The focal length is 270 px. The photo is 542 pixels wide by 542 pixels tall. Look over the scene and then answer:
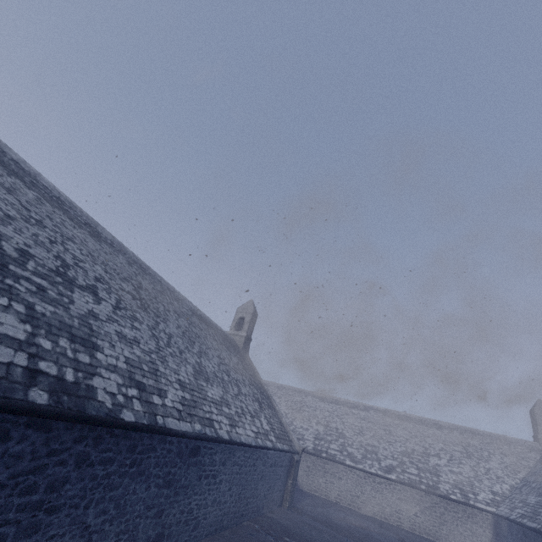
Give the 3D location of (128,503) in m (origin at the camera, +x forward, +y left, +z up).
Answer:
(6.23, 3.28, -5.34)

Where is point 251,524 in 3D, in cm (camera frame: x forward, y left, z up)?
(1162, 82, -1087)

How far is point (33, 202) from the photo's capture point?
28.0 feet

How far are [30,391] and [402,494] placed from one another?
27.6m

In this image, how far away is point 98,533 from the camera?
5602mm

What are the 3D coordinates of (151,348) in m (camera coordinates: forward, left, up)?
(8.91, 3.94, -2.55)

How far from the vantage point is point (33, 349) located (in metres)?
4.96

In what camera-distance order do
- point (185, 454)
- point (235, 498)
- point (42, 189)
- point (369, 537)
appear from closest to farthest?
point (185, 454)
point (42, 189)
point (235, 498)
point (369, 537)

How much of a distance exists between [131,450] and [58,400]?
2.45m

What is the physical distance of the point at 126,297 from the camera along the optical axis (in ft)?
32.2

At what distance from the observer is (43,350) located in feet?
16.9

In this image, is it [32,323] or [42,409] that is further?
[32,323]

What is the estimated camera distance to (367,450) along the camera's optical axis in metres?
25.1

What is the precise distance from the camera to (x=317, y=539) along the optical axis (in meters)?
12.4

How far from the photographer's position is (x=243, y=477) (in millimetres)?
11383

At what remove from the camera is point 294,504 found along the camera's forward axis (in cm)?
1758

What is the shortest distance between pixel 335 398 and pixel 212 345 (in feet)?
76.3

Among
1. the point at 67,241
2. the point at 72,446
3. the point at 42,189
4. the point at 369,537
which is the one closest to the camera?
the point at 72,446

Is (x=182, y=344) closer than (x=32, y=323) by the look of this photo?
No

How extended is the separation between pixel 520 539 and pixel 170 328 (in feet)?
78.5

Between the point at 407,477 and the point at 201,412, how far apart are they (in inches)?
886

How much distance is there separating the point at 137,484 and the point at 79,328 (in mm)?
3975

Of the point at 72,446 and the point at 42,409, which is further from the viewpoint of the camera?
the point at 72,446
